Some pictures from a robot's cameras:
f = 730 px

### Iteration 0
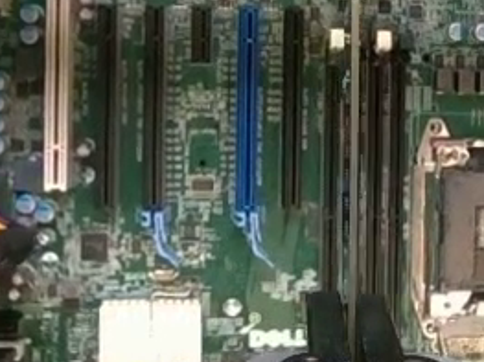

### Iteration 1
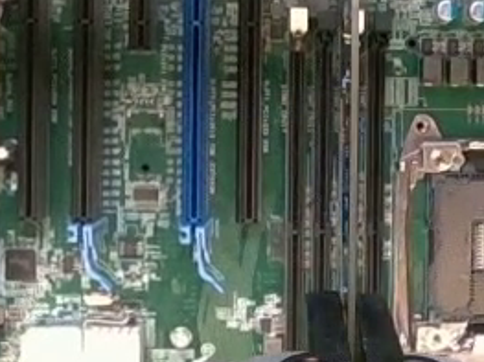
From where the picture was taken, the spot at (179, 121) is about 280 mm away.
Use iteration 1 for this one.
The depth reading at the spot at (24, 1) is 265 mm.
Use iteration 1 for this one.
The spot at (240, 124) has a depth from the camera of 269 mm.
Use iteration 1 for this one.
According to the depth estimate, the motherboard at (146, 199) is 284 mm from the camera.
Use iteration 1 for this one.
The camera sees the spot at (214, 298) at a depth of 288 mm.
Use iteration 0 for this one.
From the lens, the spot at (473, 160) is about 332 mm away.
